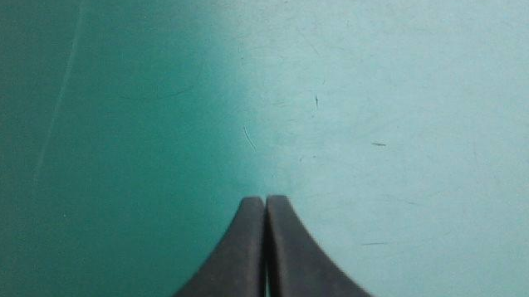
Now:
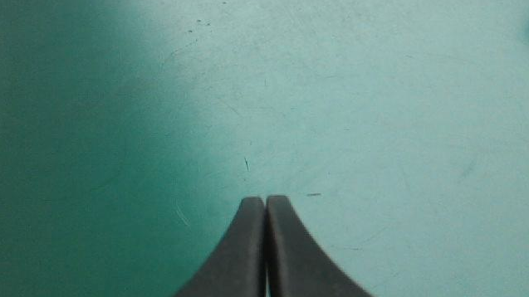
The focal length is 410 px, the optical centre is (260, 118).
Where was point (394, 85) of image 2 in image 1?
[483, 49]
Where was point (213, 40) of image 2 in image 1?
out of view
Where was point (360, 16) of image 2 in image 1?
out of view
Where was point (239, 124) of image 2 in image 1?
[315, 60]
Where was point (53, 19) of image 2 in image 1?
out of view
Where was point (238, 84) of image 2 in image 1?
[320, 19]
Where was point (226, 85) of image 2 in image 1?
[307, 19]
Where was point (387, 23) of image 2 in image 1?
out of view
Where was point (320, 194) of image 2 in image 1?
[384, 145]
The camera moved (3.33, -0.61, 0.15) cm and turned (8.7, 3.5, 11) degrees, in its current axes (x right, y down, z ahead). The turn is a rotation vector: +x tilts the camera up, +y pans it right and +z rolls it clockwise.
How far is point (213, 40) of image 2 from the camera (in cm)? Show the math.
Match in image 1: out of view, so can't triangulate
Estimated depth ≈ 35.6 cm
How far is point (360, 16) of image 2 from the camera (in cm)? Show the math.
Match in image 1: out of view, so can't triangulate
Estimated depth ≈ 36.2 cm
